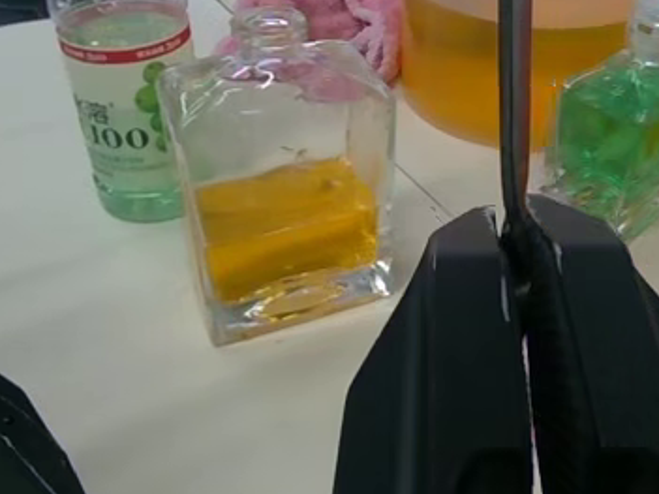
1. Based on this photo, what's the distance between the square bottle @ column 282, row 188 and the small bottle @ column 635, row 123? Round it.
7 in
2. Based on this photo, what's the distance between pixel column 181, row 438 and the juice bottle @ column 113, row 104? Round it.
7 in
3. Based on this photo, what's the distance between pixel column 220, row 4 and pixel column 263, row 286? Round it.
16 in
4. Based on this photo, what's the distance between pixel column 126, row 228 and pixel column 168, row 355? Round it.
4 in
